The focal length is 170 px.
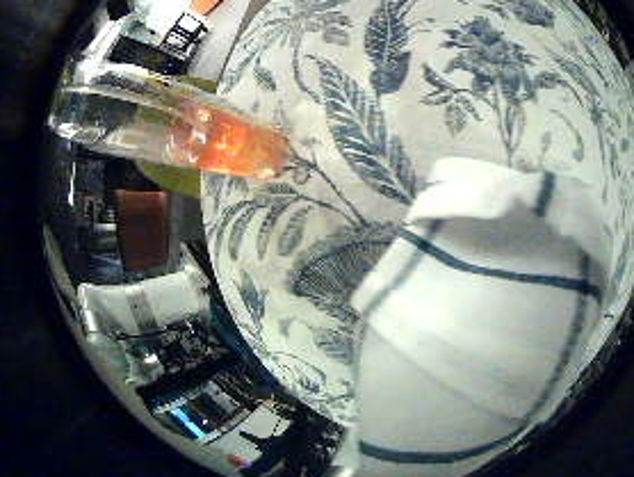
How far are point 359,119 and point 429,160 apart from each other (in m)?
0.047

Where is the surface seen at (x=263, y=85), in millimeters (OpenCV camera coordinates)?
(-53, -123, 107)

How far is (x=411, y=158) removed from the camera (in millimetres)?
73

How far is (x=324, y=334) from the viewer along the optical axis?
125mm

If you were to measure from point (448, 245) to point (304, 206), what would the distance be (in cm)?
8.3

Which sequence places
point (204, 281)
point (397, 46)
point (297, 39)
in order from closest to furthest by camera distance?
point (397, 46) < point (297, 39) < point (204, 281)

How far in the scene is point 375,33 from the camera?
56 mm

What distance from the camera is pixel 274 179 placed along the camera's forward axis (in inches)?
4.57

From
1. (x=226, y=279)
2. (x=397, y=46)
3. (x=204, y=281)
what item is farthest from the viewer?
(x=204, y=281)

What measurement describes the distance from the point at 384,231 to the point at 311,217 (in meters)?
0.045

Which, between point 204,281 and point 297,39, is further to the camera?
point 204,281

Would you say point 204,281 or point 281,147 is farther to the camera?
point 204,281

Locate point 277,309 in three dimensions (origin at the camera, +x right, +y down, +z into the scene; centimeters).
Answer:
(-3.3, 5.8, 14.2)

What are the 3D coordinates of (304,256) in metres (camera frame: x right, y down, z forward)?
(-0.008, 0.012, 0.117)

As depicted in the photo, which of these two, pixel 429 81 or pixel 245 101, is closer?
pixel 429 81

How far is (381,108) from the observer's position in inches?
2.85

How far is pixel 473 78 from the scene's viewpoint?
4.1 cm

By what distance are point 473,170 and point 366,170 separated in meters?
0.055

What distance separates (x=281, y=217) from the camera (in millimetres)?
119

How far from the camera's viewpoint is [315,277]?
11.6 centimetres

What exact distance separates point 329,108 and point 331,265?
9.9 cm

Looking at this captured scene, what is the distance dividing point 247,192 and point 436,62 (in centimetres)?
16.3

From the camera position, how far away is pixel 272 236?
0.127 metres
